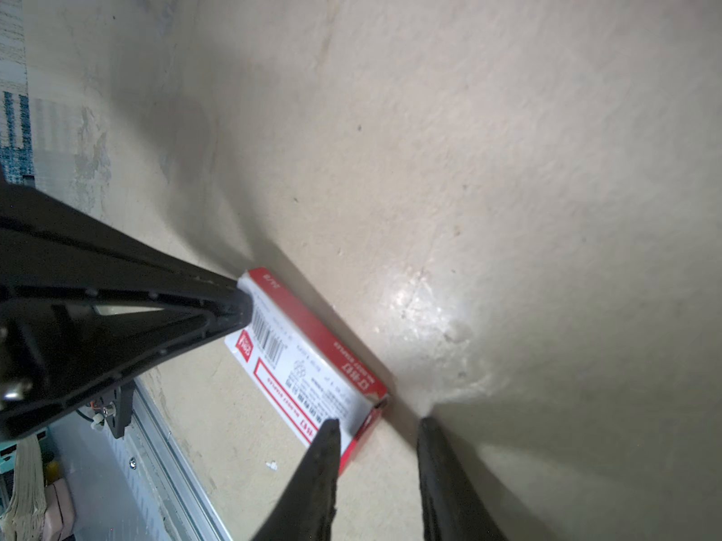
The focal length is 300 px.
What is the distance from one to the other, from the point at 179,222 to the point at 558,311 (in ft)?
0.639

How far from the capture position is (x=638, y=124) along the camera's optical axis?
0.057 m

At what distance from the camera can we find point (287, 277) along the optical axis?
13.0 centimetres

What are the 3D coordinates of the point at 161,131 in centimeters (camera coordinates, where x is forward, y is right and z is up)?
(18.5, -11.6, 7.6)

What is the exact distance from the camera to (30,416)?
105mm

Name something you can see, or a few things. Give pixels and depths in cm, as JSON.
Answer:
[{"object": "box", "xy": [308, 365], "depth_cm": 11.1}]

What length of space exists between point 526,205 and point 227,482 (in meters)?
0.215

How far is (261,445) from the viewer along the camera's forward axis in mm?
161

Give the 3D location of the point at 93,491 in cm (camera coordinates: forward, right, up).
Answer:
(42.1, -34.6, -26.8)

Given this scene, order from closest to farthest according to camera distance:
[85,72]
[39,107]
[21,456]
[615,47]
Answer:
1. [615,47]
2. [85,72]
3. [39,107]
4. [21,456]

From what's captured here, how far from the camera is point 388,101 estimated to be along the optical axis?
3.56 inches

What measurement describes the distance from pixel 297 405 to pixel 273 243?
2.44 inches

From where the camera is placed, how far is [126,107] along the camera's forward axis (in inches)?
8.35

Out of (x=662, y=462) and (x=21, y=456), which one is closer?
(x=662, y=462)

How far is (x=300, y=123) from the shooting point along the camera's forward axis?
0.374ft

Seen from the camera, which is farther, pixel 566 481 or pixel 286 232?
pixel 286 232

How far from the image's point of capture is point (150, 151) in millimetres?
198

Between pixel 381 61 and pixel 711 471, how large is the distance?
0.120 meters
